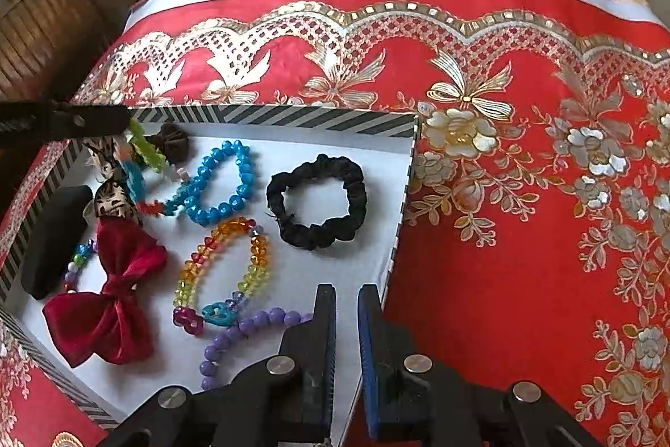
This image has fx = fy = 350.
- Which way, left or right, should the red satin bow be dragged across the image to reach the black scrunchie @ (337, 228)?
- right
- Is the gripper opening of 13 cm too narrow to fit around the black scrunchie?
- no
- In the wrist camera image, which vertical direction is the black scrunchie from the red satin bow? Reply with down or up.
- up
